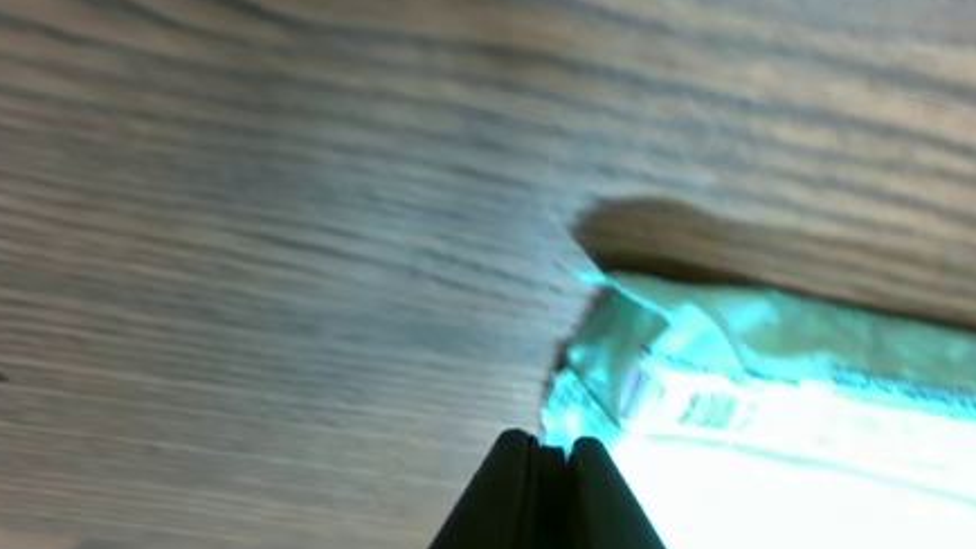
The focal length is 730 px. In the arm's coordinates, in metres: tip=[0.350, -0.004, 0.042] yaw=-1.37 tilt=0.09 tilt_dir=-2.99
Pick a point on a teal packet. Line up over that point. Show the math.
Teal packet: pixel (896, 466)
Where the gripper would land: (548, 252)
Offset right in the picture ≈ 0.066 m
Offset up in the picture ≈ -0.034 m
Picture right, in the arm's axes = (cos(yaw), sin(yaw)) = (cos(-1.37), sin(-1.37)) = (0.199, -0.980)
Picture up, in the arm's axes = (-sin(yaw), cos(yaw)) = (0.980, 0.199)
Move = offset right × picture right + offset up × picture up = 0.066 × (0.199, -0.980) + (-0.034) × (0.980, 0.199) = (-0.020, -0.071) m
Goal = tip + move = (0.350, -0.004) + (-0.020, -0.071) = (0.330, -0.075) m
Length of the move = √((-0.020)² + (-0.071)²) = 0.074 m
Lined up before moving (within 0.02 m)? 0.074 ≥ 0.02, so no
